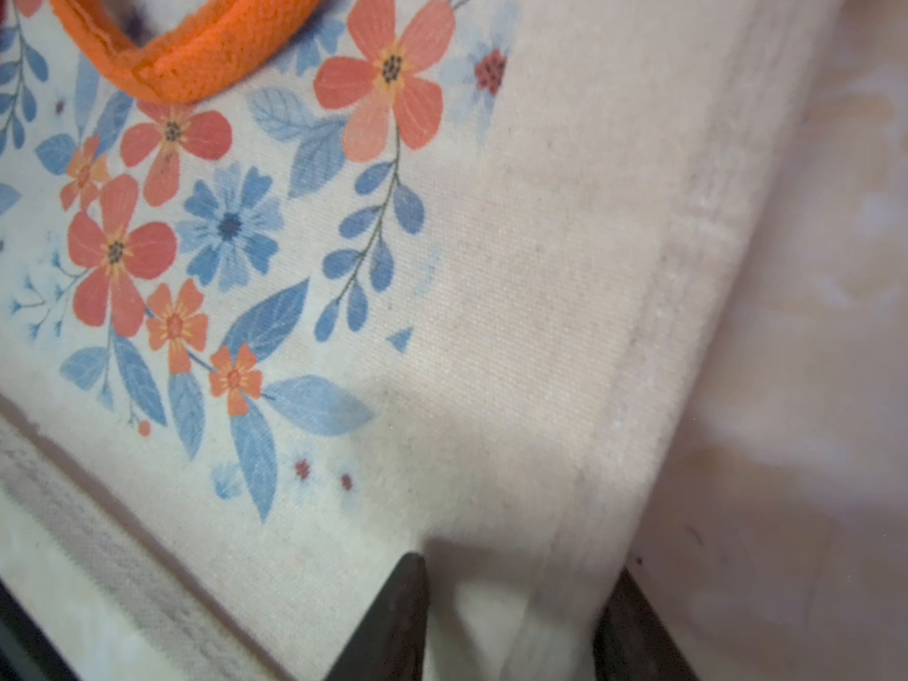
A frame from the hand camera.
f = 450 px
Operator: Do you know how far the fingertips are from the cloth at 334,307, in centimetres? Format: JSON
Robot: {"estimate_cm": 7.0}
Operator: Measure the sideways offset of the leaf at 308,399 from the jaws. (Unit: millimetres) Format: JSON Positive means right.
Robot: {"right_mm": -51}
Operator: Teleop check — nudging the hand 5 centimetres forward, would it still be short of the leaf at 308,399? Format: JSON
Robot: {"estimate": false}
